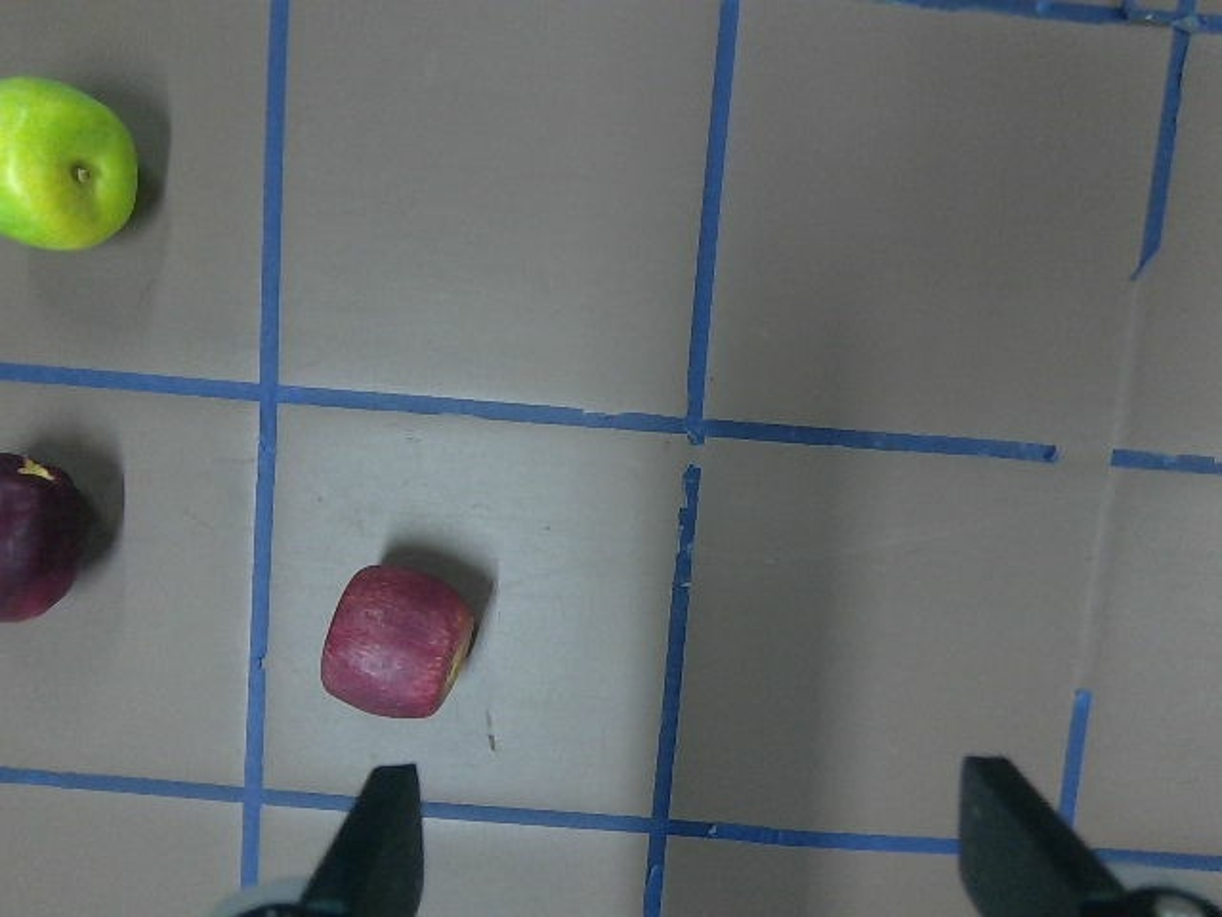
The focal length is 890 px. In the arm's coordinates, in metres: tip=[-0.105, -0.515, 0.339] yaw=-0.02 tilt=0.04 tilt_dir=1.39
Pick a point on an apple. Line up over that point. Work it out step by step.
Apple: pixel (65, 148)
Spot straight below the gripper: (639, 516)
Offset right in the image ≈ -0.278 m
Offset up in the image ≈ 0.193 m
Image right, in the arm's axes = (cos(yaw), sin(yaw)) = (cos(-0.02), sin(-0.02)) = (1.000, -0.020)
Image up, in the arm's axes = (-sin(yaw), cos(yaw)) = (0.020, 1.000)
Move = offset right × image right + offset up × image up = -0.278 × (1.000, -0.020) + 0.193 × (0.020, 1.000) = (-0.274, 0.199) m
Goal = tip + move = (-0.105, -0.515) + (-0.274, 0.199) = (-0.379, -0.316) m
Distance to move = √((-0.274)² + 0.199²) = 0.339 m
Lined up before moving (within 0.02 m)? 0.339 ≥ 0.02, so no
